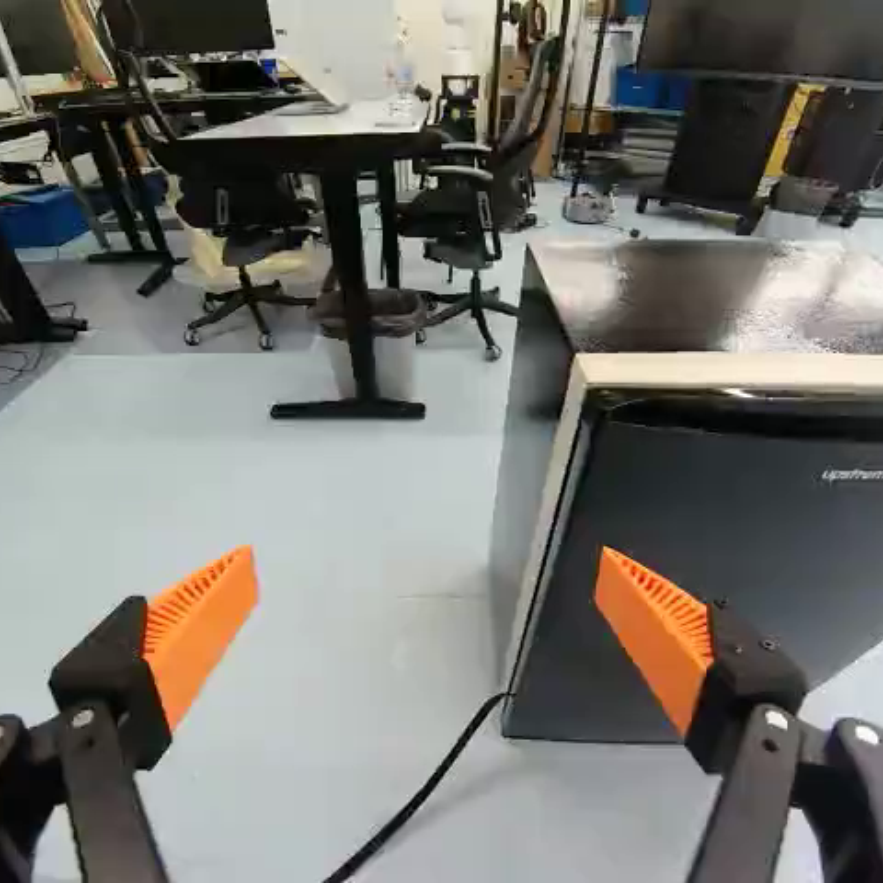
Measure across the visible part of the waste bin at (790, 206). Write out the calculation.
Physical size ≈ 38.8 cm
Opposite edges: (771, 199), (818, 218)
Size in the image = √((818 − 771)² + (218 − 199)²) = 51 px
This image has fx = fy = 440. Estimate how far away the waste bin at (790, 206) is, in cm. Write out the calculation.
Distance from the camera = focal length × physical size ÷ size in the image = 440 × 38.8 ÷ 51 = 334.7 cm
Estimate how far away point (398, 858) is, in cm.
72.9
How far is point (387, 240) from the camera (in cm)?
222.8
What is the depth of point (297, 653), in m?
0.986
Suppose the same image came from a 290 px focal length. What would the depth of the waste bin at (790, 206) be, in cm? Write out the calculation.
Distance from the camera = focal length × physical size ÷ size in the image = 290 × 38.8 ÷ 51 = 220.6 cm
